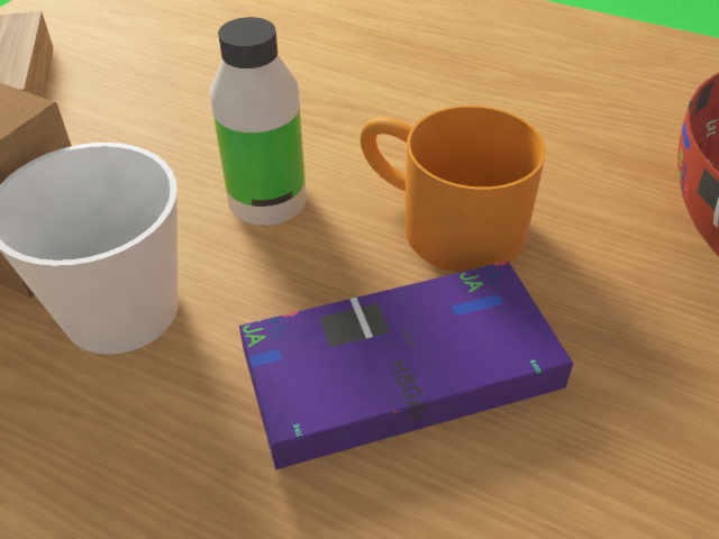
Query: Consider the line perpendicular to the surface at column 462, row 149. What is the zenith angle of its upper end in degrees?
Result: 89°
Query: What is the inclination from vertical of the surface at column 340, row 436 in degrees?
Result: 0°
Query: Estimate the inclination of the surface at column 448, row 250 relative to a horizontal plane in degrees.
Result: 88°
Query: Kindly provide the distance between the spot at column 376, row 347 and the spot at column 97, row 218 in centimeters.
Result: 16.8 cm
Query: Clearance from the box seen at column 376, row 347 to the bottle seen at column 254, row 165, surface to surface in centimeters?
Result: 9.0 cm
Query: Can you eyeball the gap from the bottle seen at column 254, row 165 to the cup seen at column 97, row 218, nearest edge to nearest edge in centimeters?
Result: 4.8 cm
